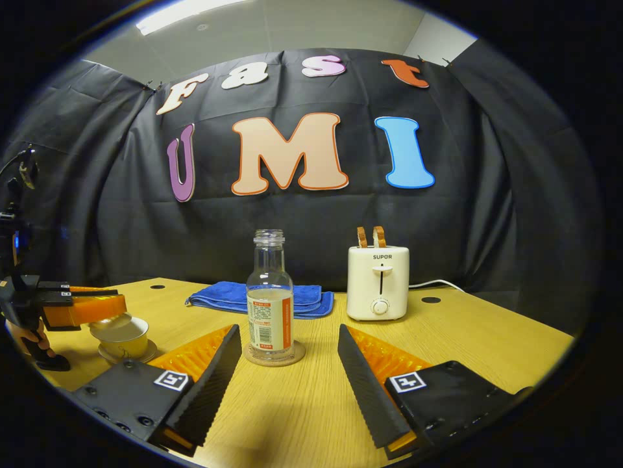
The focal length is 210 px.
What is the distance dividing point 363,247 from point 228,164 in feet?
1.77

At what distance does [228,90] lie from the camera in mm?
645

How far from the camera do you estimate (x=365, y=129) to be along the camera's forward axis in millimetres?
592

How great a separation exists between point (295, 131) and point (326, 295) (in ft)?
1.92

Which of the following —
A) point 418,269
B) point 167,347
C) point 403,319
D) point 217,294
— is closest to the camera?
point 167,347

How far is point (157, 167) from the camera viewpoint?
660 mm

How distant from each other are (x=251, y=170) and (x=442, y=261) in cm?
70.9

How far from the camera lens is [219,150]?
64.3cm

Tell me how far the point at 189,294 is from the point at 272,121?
707mm

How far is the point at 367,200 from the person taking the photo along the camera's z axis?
60.0 centimetres

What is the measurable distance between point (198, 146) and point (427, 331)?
0.95 metres

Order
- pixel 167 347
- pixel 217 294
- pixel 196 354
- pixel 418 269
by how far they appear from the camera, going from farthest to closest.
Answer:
pixel 418 269 → pixel 217 294 → pixel 167 347 → pixel 196 354

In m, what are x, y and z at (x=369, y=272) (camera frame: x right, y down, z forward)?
(0.111, 0.080, 0.373)

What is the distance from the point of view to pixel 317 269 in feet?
2.04

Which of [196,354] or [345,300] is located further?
[345,300]

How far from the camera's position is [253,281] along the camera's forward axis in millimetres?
230

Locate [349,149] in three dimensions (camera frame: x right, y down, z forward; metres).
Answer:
(0.124, -0.304, 0.599)

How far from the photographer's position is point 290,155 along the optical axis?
61.2 centimetres

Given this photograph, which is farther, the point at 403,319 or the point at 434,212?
the point at 434,212

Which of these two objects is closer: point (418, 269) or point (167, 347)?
point (167, 347)

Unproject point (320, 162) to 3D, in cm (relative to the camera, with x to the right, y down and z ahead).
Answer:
(3.0, -25.2, 60.5)

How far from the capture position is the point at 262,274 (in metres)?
0.23

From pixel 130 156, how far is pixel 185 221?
613mm
